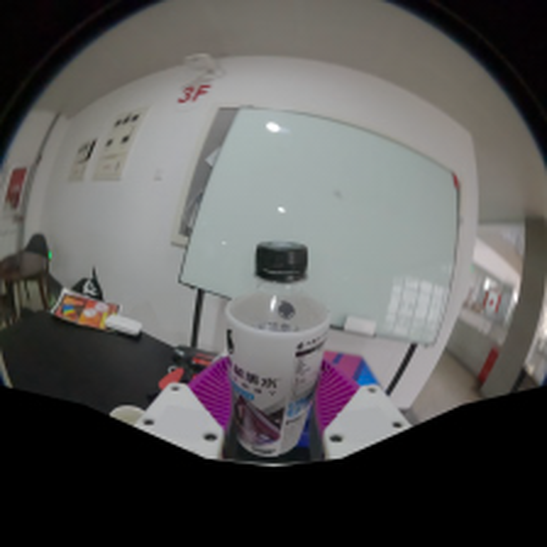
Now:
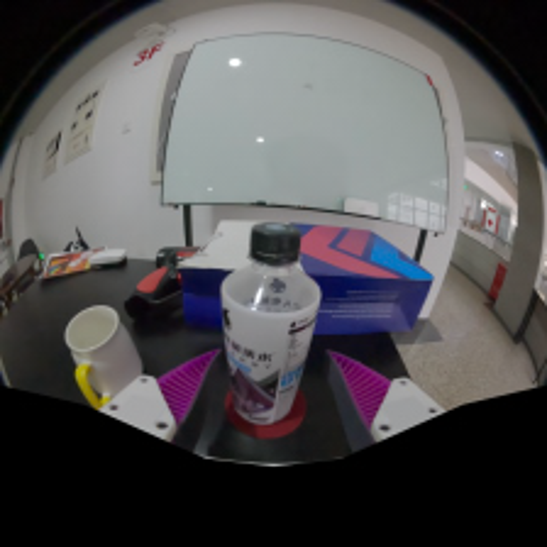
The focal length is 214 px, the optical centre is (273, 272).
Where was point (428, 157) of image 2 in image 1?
[435, 273]
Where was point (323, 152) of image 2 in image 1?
[337, 268]
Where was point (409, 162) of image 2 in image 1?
[414, 280]
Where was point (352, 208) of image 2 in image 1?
[352, 326]
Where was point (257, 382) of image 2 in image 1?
moved
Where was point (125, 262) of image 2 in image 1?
[140, 337]
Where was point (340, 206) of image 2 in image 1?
[342, 322]
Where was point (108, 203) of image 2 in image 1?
[126, 244]
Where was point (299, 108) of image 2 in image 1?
[323, 219]
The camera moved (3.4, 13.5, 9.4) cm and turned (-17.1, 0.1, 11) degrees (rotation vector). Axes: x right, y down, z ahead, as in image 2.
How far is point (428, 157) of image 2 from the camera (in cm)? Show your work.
In image 1: (435, 273)
Lens distortion: too large to triangulate
Estimated depth ≈ 61.5 cm
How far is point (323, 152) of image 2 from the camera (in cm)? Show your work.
In image 1: (337, 268)
Lens distortion: too large to triangulate
Estimated depth ≈ 66.1 cm
